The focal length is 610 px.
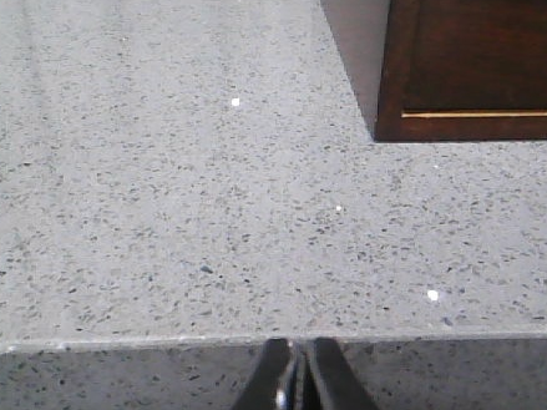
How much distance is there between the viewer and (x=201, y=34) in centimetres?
39.0

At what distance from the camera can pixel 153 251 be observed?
0.220 m

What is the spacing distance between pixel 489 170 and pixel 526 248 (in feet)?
0.169

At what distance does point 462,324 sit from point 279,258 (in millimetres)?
66

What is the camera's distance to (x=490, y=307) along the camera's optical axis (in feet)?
0.646

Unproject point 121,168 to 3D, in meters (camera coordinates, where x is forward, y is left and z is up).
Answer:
(0.263, 0.064, 0.015)

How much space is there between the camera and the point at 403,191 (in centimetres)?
24.9

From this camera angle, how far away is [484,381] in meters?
0.198

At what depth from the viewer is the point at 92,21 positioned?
1.334ft

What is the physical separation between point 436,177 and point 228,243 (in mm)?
95

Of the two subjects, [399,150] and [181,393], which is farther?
[399,150]

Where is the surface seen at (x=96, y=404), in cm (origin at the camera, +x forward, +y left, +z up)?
(19.8, 5.6, -6.3)

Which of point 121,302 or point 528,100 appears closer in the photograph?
point 121,302

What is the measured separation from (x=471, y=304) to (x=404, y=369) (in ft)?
0.100

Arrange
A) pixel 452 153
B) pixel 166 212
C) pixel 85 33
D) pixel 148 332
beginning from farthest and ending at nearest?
pixel 85 33 → pixel 452 153 → pixel 166 212 → pixel 148 332

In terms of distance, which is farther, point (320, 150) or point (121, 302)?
point (320, 150)

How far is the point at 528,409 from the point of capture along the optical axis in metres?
0.205

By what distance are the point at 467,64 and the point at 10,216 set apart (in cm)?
19.7

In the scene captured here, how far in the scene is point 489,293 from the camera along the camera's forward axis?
0.663ft

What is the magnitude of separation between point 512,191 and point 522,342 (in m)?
0.079

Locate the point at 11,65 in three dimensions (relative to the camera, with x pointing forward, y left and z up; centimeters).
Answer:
(34.9, 14.4, 7.7)

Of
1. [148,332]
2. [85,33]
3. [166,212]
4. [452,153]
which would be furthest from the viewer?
[85,33]

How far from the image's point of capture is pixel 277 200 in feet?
0.804
